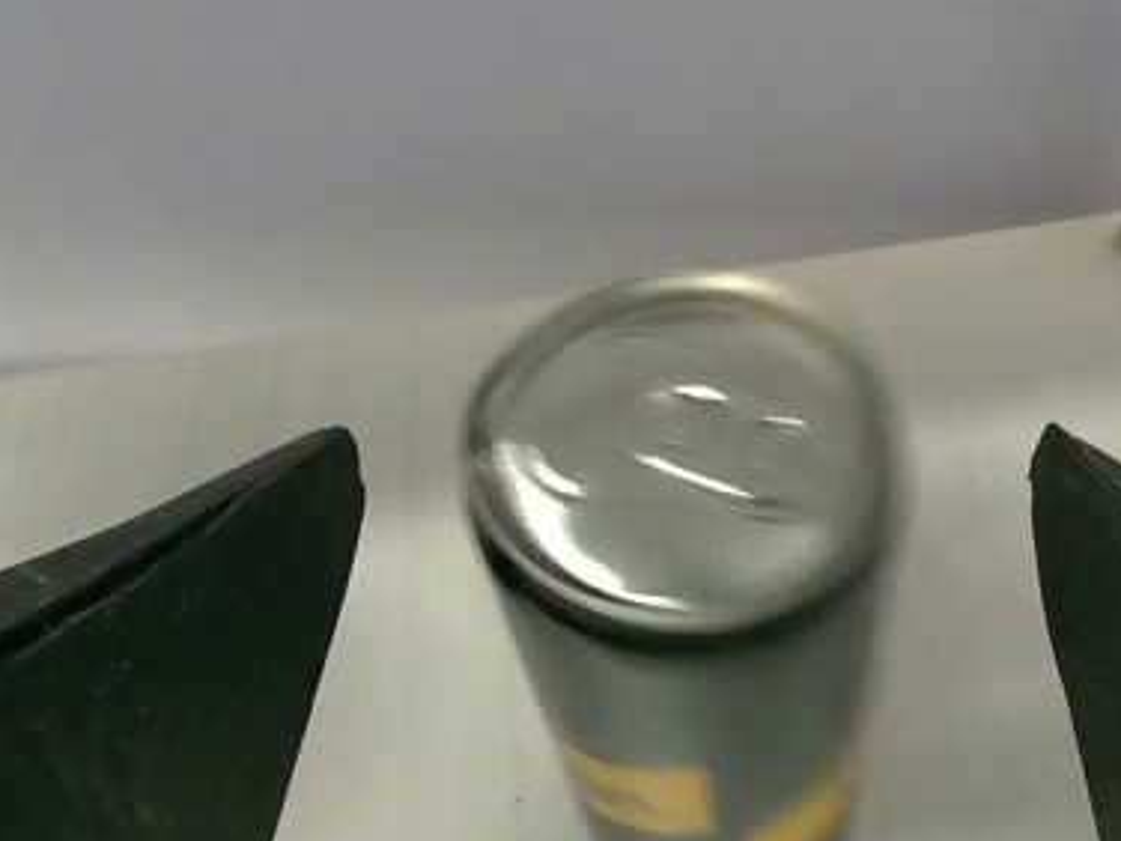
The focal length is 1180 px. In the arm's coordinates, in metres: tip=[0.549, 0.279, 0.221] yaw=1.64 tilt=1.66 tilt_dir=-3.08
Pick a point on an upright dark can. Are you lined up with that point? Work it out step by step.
Upright dark can: pixel (684, 624)
Going straight down, the gripper lands at: (688, 465)
Error right in the image ~ 0.000 m
Error up in the image ~ -0.024 m
Image right, in the arm's axes = (cos(yaw), sin(yaw)) = (cos(1.64), sin(1.64)) = (-0.069, 0.998)
Image up, in the arm's axes = (-sin(yaw), cos(yaw)) = (-0.998, -0.069)
Move = error right * image right + error up * image up = 0.000 * (-0.069, 0.998) + (-0.024) * (-0.998, -0.069) = (0.024, 0.002) m
New position = tip + move = (0.549, 0.279) + (0.024, 0.002) = (0.573, 0.281) m
Length of the move = sqrt(0.024**2 + 0.002**2) = 0.024 m
Lined up (within 0.02 m)? 0.024 >= 0.02, so no
